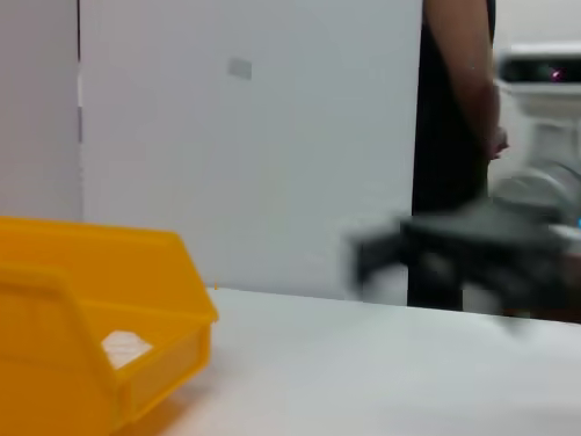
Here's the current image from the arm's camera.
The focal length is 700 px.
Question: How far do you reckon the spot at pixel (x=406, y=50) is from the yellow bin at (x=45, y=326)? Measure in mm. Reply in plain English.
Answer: The straight-line distance between the spot at pixel (x=406, y=50) and the yellow bin at (x=45, y=326) is 518mm.

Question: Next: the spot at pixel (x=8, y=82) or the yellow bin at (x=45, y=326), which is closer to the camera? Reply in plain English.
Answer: Comparing the spot at pixel (x=8, y=82) and the yellow bin at (x=45, y=326), the smaller distance from the camera belongs to the yellow bin at (x=45, y=326).

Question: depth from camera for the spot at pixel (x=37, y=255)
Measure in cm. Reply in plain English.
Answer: The spot at pixel (x=37, y=255) lies at roughly 56.1cm from the camera.

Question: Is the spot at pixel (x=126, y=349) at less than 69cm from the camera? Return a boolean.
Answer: True

